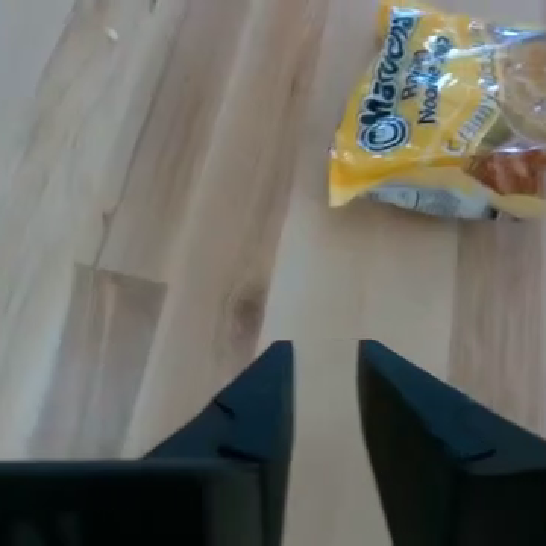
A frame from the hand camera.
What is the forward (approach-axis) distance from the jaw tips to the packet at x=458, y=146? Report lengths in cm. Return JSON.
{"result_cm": 12.0}

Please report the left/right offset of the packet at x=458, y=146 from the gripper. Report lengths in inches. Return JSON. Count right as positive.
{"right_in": 2.6}

